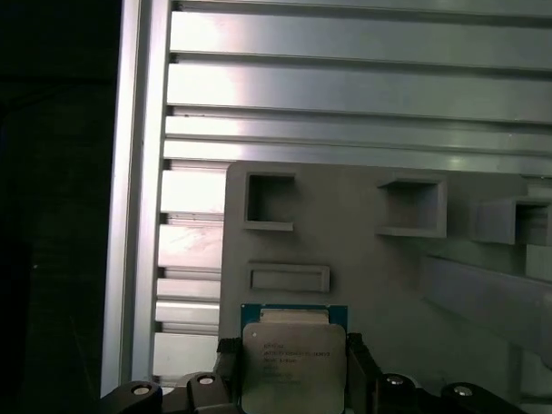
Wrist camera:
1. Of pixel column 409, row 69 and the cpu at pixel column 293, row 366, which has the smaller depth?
the cpu at pixel column 293, row 366
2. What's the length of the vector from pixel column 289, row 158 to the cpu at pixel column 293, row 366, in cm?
15.7 centimeters
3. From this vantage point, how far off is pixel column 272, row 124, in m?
0.268 meters
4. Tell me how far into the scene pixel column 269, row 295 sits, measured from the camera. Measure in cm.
25.2 centimeters
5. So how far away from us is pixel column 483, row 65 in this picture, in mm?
269 millimeters
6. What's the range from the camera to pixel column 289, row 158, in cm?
26.7 centimeters
